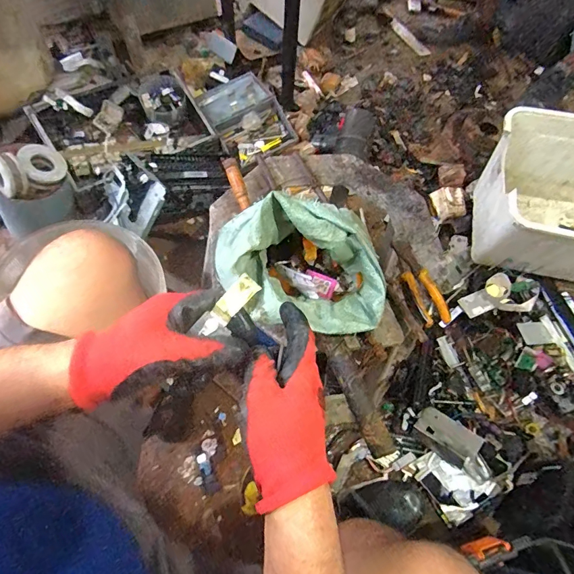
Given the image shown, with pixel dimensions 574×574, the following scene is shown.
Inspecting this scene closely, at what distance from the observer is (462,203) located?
109.8cm

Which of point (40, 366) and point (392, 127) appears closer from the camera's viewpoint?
point (40, 366)

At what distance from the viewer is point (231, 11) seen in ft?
4.611

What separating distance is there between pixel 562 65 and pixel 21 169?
64.07 inches

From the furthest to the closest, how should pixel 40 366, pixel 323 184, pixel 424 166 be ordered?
pixel 424 166, pixel 323 184, pixel 40 366

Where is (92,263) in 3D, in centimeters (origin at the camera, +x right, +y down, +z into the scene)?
(-22.8, -2.7, 45.5)

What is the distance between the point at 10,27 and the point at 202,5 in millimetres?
650

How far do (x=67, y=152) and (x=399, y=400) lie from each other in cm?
101.9

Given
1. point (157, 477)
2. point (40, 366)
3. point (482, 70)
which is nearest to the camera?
point (40, 366)

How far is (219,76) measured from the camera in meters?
1.259

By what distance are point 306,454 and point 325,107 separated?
122.6cm

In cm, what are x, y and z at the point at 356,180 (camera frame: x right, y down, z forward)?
(13.1, -20.0, 73.2)

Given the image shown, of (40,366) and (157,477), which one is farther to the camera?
(157,477)

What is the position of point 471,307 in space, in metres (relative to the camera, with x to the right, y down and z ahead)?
(0.466, 0.052, 0.983)

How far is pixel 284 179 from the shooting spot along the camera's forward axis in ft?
2.377

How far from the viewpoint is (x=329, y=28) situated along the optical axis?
1.467 meters

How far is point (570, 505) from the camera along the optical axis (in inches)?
26.83

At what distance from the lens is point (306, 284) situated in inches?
21.60

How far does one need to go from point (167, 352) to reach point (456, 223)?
100.2 cm

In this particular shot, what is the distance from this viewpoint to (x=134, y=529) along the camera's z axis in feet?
1.263

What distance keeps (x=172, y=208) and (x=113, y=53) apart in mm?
709

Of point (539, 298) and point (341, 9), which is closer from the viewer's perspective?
point (539, 298)

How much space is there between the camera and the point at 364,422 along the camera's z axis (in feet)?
1.619
